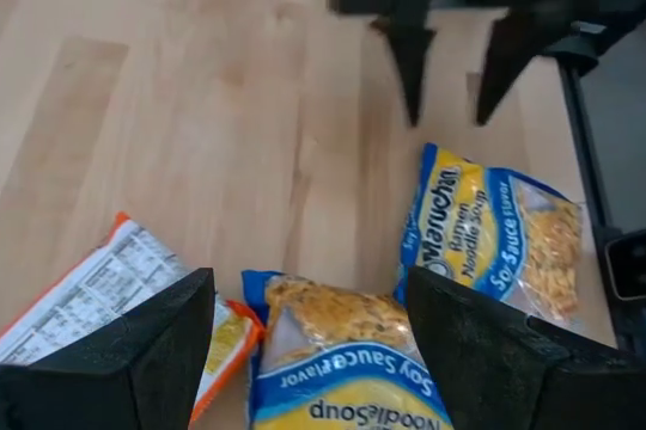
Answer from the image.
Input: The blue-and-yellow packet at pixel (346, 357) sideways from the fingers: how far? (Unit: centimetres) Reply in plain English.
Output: Measured sideways from the fingers, the position of the blue-and-yellow packet at pixel (346, 357) is 2.3 centimetres right.
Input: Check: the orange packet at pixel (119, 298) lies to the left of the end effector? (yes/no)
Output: Yes
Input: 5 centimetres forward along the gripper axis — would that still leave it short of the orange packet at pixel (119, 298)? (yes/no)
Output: Yes
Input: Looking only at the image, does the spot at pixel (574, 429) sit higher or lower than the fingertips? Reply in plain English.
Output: The spot at pixel (574, 429) is lower in the image.
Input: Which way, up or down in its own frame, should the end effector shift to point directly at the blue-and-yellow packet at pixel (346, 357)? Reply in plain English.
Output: In gripper coordinates, pointing straight at the blue-and-yellow packet at pixel (346, 357) requires the gripper to move down.
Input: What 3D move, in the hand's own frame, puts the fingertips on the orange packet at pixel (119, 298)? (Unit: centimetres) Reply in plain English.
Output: Using the gripper's own axes, the move from the fingertips to the orange packet at pixel (119, 298) is 9.2 centimetres left, 5.2 centimetres down and 7.8 centimetres forward.
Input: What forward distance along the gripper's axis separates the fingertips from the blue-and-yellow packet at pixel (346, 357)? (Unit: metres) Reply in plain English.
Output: Depth-wise, along the approach, the blue-and-yellow packet at pixel (346, 357) lies in front of the fingers by 0.057 metres.
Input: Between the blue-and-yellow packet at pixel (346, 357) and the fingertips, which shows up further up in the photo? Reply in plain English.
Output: The fingertips are further up in the photo.
